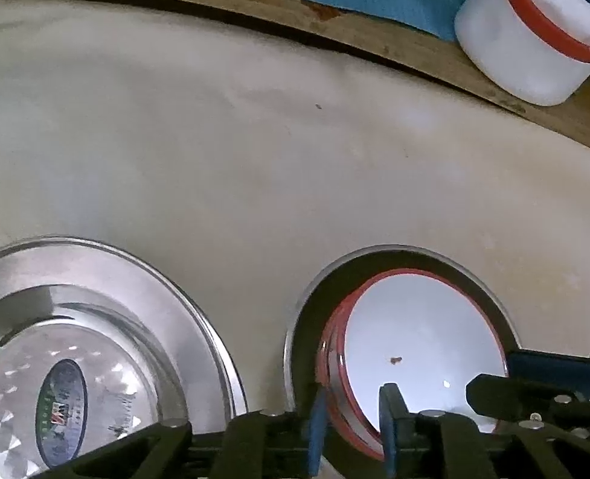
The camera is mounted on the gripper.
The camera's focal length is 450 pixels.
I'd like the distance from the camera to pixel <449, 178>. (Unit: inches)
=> Around 12.5 inches
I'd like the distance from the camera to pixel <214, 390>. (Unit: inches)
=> Around 7.1 inches
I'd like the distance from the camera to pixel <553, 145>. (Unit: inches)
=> Around 12.1 inches
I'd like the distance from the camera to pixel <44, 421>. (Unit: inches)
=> Around 6.6 inches
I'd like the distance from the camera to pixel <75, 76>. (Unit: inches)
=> Around 10.8 inches
